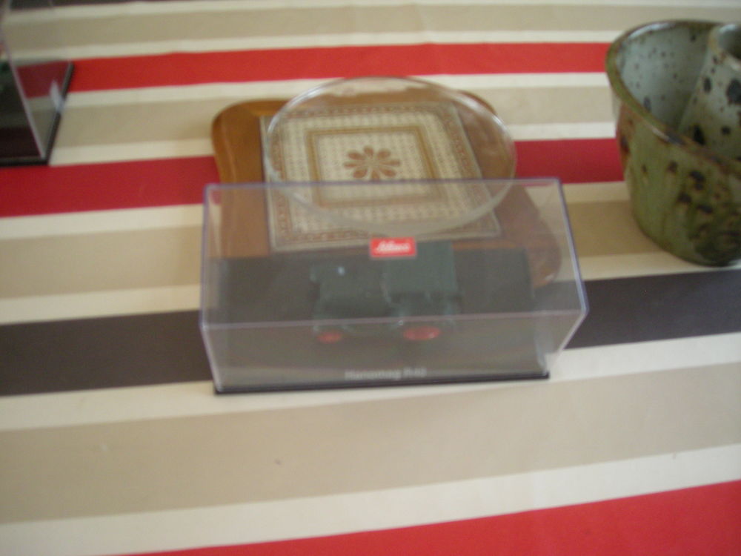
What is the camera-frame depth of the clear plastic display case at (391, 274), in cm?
32.1
